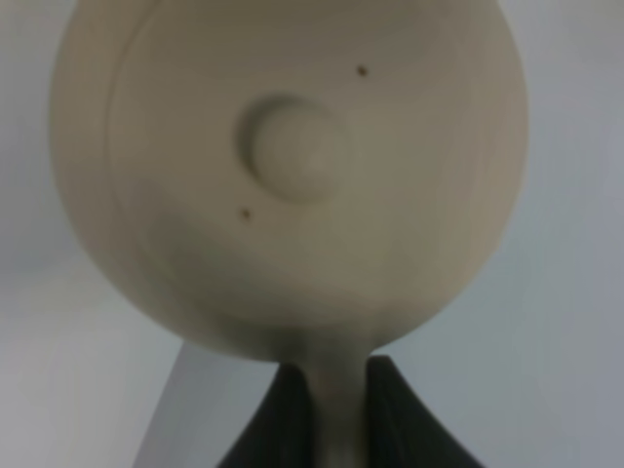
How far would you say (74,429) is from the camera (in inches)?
11.93

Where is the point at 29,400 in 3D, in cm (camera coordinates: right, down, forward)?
(-12.4, 7.2, 26.2)

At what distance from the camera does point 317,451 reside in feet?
0.363

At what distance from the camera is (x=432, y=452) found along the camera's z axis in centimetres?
8.1

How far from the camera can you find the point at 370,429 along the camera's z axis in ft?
0.341

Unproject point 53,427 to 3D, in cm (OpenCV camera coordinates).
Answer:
(-12.4, 9.1, 28.6)

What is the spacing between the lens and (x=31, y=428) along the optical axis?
0.893ft

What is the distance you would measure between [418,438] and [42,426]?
0.808ft

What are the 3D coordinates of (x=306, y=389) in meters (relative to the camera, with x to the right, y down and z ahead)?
(-0.001, 0.026, 0.103)

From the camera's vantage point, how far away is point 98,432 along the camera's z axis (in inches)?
12.75

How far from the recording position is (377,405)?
9.6 centimetres

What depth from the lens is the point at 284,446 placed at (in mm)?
84

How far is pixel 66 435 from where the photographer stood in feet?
0.984
